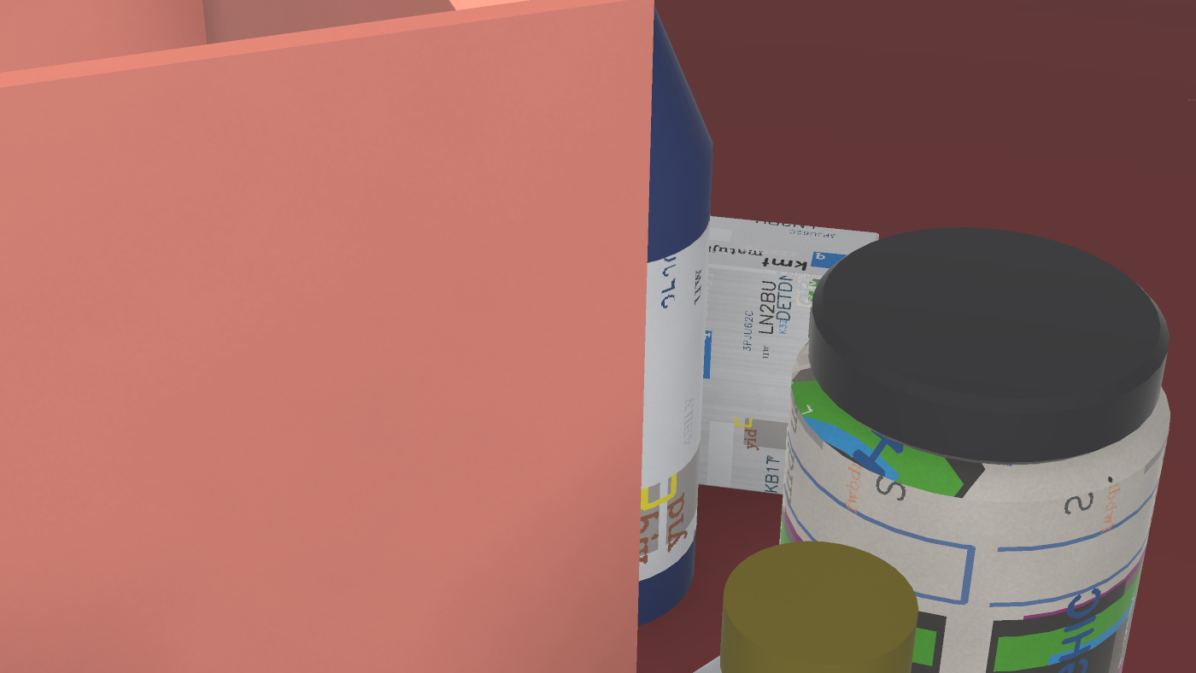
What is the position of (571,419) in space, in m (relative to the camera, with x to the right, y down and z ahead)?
(-0.005, 0.014, 0.332)

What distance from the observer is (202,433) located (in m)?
0.306

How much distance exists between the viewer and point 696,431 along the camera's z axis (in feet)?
1.635

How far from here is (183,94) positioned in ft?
0.910

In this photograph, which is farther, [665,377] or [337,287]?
[665,377]

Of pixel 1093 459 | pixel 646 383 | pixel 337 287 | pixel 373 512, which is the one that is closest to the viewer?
pixel 337 287

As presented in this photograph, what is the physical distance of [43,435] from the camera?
296mm

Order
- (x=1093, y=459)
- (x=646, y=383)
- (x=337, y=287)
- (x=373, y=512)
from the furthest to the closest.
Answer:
(x=646, y=383), (x=1093, y=459), (x=373, y=512), (x=337, y=287)

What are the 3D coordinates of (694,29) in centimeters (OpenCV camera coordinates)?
(4.1, -13.2, 84.8)

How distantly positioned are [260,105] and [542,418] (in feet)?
0.253

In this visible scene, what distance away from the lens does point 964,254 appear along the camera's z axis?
0.409 meters

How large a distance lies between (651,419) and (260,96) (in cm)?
21.3

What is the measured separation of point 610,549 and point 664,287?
0.400 ft

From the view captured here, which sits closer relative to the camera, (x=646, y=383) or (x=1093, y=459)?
(x=1093, y=459)

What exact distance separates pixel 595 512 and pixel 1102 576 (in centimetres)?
11.0

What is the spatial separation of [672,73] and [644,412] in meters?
0.083

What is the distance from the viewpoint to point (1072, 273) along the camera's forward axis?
403 mm

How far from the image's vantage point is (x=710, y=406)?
1.802 feet

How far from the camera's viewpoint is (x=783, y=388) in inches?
21.32

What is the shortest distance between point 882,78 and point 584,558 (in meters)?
0.495

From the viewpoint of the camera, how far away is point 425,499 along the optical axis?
32.9 centimetres

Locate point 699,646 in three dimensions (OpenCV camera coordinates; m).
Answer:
(0.026, 0.080, 0.505)
